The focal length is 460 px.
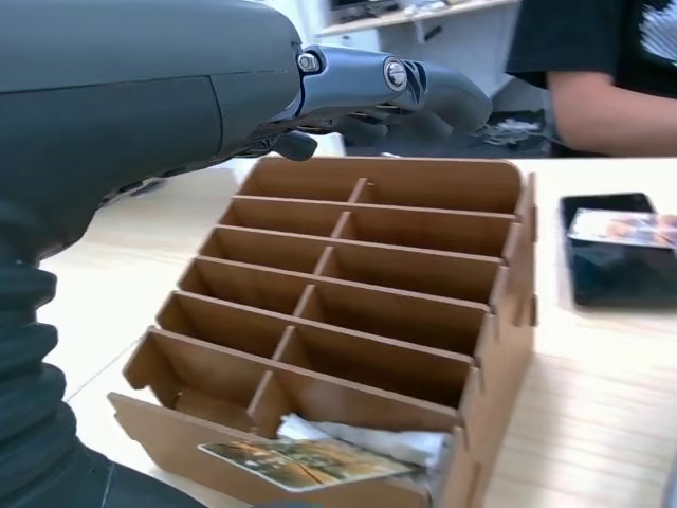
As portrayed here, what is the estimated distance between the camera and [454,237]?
25.0 cm

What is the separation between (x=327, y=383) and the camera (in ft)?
0.714

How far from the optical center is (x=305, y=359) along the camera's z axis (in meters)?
0.251

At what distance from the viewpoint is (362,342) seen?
0.743ft
